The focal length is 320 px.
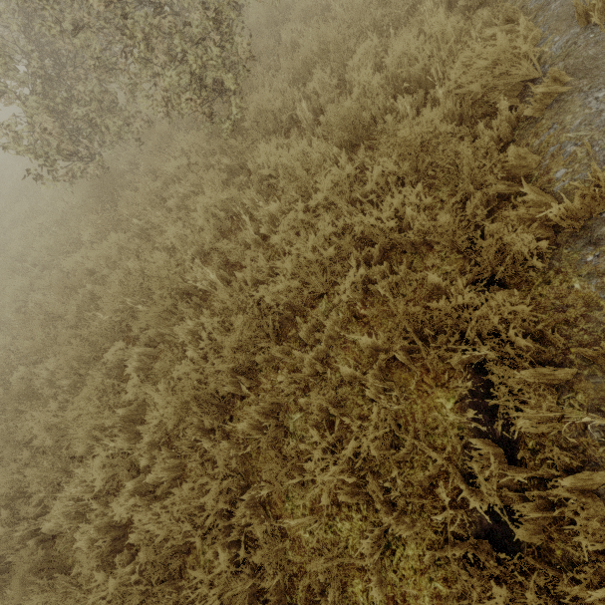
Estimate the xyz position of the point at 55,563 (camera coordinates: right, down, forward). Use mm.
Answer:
(-2941, 3106, 3787)

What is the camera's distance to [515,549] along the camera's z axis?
2.11 metres

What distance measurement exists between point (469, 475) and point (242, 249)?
3.38 m

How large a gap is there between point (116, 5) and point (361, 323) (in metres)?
5.13

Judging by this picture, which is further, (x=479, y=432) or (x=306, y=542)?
(x=306, y=542)

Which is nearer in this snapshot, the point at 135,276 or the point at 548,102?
the point at 548,102

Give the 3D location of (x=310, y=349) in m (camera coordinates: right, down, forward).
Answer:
(0.09, 0.50, 3.44)

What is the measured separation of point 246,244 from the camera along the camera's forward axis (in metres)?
4.48

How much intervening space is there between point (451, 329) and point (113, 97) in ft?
23.0

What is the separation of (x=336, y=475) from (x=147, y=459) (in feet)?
8.36

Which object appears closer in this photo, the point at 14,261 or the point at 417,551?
the point at 417,551

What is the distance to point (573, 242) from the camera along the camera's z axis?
2.41 m

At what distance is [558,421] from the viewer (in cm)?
217

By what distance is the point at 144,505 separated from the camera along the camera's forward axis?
3350 millimetres

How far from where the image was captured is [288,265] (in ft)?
10.7

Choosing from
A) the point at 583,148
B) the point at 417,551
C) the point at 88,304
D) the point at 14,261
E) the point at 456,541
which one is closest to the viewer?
the point at 456,541

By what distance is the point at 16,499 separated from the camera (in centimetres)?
439

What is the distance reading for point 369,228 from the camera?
3.19 meters

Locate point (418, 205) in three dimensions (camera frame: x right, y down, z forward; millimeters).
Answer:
(1221, -1022, 3370)

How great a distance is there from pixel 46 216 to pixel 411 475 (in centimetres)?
946

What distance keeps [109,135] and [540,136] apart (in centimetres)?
702

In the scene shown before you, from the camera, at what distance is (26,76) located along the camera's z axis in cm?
555

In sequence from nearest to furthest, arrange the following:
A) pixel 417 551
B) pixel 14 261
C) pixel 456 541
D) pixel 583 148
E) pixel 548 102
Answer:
pixel 456 541, pixel 417 551, pixel 583 148, pixel 548 102, pixel 14 261
